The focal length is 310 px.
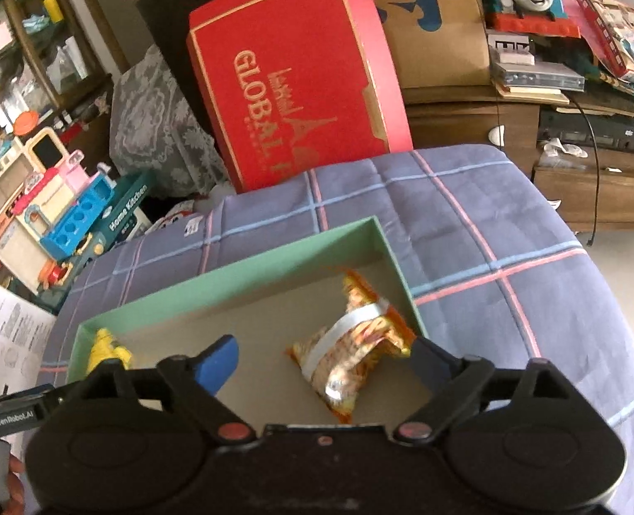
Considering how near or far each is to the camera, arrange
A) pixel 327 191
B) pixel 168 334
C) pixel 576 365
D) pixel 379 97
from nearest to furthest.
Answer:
1. pixel 576 365
2. pixel 168 334
3. pixel 327 191
4. pixel 379 97

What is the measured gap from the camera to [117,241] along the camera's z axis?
30.76 inches

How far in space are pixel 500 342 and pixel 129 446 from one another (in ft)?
0.82

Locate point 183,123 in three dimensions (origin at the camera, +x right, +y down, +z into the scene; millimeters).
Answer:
(-385, -388, 771)

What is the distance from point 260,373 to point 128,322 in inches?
7.25

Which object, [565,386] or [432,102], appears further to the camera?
[432,102]

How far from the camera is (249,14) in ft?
1.28

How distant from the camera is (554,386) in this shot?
6.1 centimetres

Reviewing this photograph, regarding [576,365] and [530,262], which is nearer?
[576,365]

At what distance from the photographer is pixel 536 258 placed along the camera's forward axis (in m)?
0.25

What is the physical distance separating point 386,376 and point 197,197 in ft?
3.00

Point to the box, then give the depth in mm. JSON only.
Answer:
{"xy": [229, 270], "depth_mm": 280}

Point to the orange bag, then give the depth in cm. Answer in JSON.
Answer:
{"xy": [349, 353], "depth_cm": 18.9}

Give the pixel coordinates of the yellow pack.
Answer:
(105,349)

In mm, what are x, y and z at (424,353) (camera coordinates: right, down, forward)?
(41, 37, 108)

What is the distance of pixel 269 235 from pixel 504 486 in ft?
1.21

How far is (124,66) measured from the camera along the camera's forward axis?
0.94 metres

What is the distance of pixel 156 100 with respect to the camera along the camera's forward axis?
31.72 inches

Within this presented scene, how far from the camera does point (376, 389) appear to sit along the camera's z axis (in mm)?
216

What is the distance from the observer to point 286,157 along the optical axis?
20.57 inches
